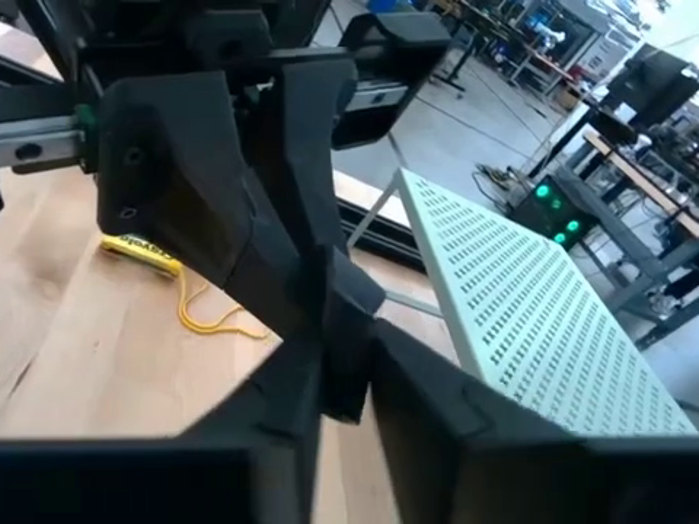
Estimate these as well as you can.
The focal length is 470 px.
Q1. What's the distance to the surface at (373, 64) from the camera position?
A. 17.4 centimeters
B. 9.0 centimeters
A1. A

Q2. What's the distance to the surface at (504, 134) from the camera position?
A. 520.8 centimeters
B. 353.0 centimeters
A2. A

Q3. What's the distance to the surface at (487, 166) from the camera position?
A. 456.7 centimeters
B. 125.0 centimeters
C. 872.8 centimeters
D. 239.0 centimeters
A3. A

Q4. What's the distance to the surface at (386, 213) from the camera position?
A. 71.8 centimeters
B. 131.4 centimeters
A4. A

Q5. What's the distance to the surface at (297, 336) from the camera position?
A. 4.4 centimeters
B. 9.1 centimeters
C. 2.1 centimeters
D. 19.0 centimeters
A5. B

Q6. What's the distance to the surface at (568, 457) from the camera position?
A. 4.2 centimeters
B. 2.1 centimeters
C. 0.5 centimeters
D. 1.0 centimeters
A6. A

